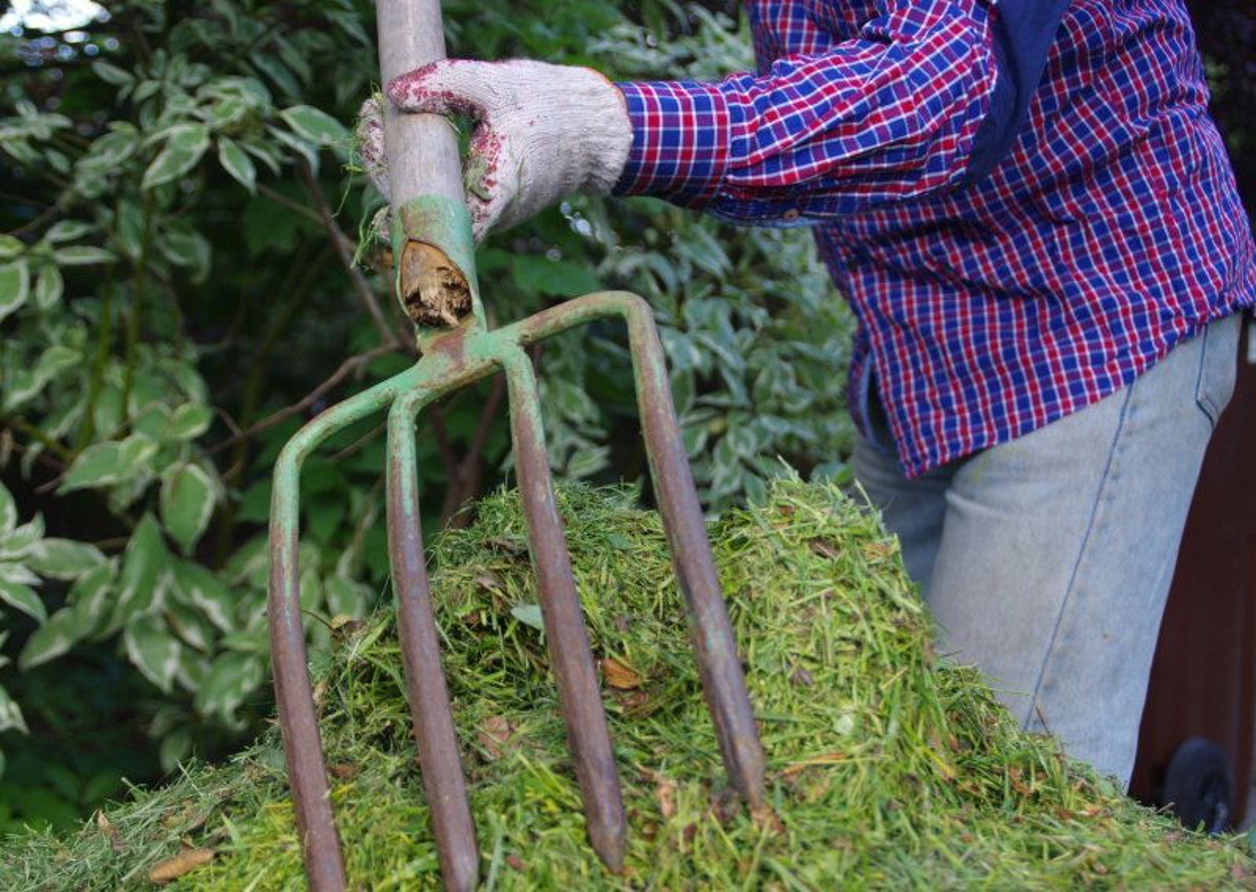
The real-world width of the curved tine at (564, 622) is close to 2cm.
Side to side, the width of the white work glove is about 9cm.
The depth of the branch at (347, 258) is 160cm.
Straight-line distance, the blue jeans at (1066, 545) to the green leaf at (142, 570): 68cm.
